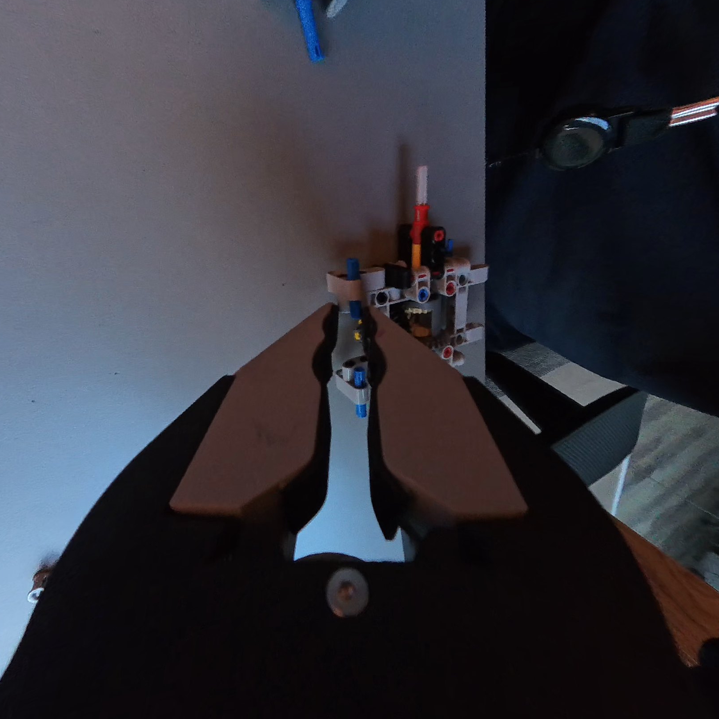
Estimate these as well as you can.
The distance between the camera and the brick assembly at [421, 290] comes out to 155 mm.
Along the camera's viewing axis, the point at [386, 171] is 155 mm out.
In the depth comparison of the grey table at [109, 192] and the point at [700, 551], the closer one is the grey table at [109, 192].
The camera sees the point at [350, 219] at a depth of 156 mm.
